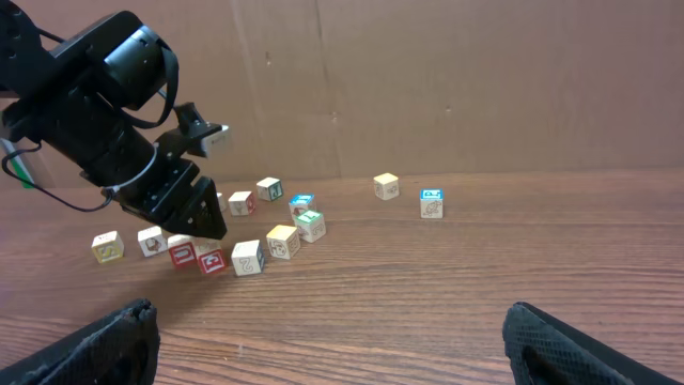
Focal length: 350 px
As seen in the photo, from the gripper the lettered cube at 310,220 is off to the left.
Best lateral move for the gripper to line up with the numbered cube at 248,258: left.
